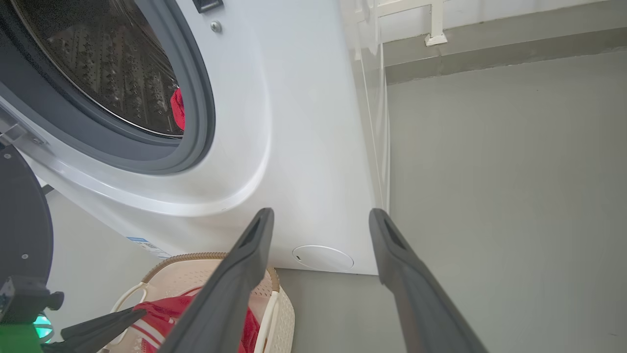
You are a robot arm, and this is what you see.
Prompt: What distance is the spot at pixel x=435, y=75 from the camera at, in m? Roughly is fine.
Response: 0.82

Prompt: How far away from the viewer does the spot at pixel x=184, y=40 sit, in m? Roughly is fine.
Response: 0.19

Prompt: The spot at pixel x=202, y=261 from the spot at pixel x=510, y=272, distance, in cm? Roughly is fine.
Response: 51

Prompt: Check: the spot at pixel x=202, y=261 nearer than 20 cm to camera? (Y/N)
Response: N

